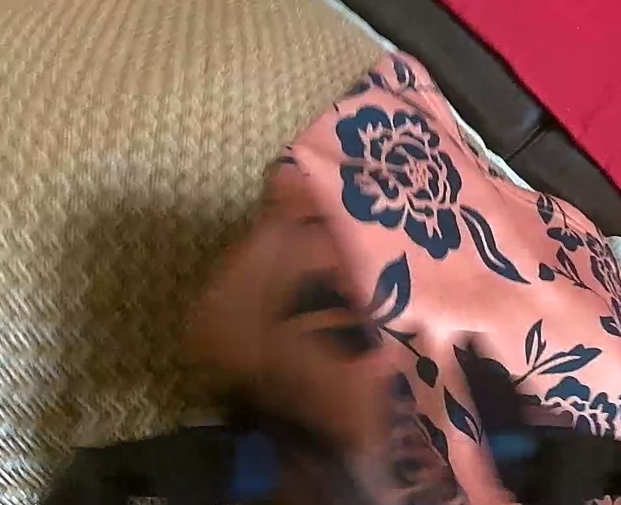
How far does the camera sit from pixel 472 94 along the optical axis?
373mm

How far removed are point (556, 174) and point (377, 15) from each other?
26.9cm

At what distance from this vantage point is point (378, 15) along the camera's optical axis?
35.7cm

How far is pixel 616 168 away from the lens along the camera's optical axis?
1.152ft

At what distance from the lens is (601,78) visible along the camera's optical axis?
32.0 cm

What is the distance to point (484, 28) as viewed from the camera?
1.091 feet

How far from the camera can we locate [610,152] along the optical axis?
1.138 feet

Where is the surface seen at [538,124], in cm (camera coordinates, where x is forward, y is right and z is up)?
(36.7, 24.4, 14.0)

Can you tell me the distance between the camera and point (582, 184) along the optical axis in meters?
0.379

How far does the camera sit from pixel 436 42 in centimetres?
35.6

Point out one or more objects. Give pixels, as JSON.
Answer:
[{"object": "woven tan mat", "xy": [50, 116]}]

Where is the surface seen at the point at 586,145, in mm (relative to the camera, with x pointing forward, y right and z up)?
(353, 301, 118)
